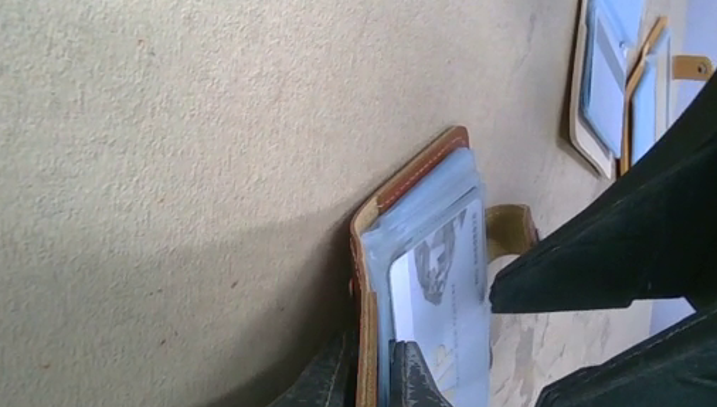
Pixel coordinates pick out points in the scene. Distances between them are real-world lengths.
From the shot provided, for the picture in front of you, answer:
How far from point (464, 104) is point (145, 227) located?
129 millimetres

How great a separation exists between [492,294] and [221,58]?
11.6 cm

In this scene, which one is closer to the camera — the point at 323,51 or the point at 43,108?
the point at 43,108

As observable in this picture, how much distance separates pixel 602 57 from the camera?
31.9cm

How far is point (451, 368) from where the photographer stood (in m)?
0.19

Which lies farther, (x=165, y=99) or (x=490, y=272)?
(x=490, y=272)

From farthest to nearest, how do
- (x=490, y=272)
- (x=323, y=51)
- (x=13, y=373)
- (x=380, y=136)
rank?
1. (x=490, y=272)
2. (x=380, y=136)
3. (x=323, y=51)
4. (x=13, y=373)

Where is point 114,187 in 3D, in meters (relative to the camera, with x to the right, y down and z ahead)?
(-0.041, -0.002, 0.106)

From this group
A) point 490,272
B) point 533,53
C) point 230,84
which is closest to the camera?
point 230,84

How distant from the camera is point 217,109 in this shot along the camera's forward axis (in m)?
0.12

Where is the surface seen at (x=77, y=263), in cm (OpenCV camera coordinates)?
(-4.5, 1.0, 10.2)

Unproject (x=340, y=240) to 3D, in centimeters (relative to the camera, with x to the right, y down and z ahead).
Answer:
(-0.4, 1.0, 15.9)

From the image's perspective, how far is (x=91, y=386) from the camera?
105mm

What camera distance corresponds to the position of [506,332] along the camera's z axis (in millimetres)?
267

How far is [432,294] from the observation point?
169 millimetres

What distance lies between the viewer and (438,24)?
0.19m

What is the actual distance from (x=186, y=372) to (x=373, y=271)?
0.160ft

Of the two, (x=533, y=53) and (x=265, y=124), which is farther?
(x=533, y=53)

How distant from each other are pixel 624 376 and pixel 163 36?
0.425 feet

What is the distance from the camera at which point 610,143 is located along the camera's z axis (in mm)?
346

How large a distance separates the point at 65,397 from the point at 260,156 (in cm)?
5.9

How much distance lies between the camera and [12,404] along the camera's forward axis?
94 mm

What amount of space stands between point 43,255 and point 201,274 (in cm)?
3.1
